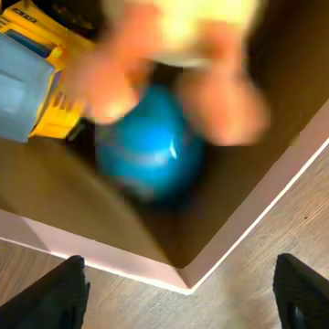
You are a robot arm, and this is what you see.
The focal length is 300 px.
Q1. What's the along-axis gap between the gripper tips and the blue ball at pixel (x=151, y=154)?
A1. approximately 2.6 inches

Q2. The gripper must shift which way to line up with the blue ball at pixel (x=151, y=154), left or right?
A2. left

